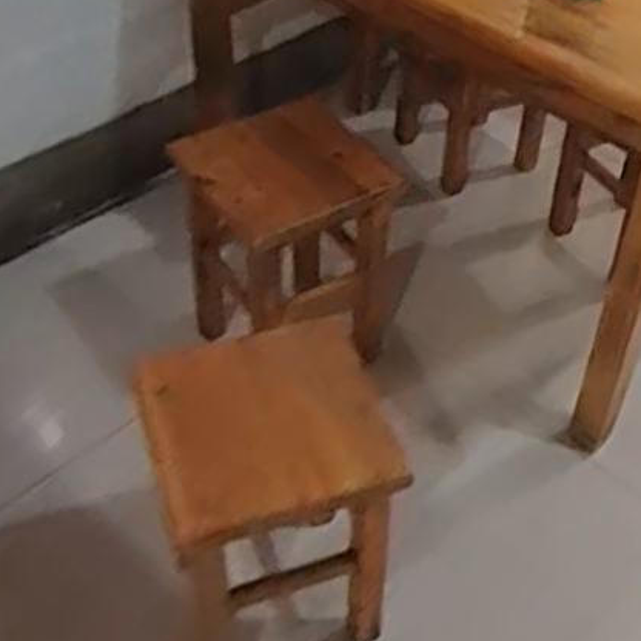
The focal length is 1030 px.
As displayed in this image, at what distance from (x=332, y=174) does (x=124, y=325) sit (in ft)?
1.840

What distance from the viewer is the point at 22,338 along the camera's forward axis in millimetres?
2026

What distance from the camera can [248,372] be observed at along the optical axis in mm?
1353

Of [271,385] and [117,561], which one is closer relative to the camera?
[271,385]

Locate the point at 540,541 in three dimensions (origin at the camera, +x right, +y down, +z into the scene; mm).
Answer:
(334, 335, 1566)

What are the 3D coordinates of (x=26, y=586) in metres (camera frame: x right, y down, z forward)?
(-0.416, 0.377, 1.582)

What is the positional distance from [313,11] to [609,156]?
2.369 ft

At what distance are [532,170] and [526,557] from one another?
3.474ft

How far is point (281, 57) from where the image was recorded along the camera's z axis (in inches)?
90.62

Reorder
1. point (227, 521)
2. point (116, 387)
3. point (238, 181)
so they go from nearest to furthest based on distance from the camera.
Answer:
1. point (227, 521)
2. point (238, 181)
3. point (116, 387)

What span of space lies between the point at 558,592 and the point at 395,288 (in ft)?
2.411

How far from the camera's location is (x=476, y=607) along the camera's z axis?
59.94 inches

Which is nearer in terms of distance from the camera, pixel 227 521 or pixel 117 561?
pixel 227 521

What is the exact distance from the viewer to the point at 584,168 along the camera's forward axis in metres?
2.098

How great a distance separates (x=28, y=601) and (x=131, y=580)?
144 mm

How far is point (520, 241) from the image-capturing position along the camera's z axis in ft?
7.396

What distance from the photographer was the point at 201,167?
169.7 centimetres

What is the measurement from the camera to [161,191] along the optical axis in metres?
2.181

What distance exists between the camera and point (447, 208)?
7.101 ft

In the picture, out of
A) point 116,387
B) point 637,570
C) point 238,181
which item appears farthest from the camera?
point 116,387

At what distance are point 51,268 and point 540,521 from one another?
1.061 m

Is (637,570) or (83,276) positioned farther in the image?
(83,276)

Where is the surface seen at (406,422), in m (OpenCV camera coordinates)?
(0.145, 0.171, 1.745)
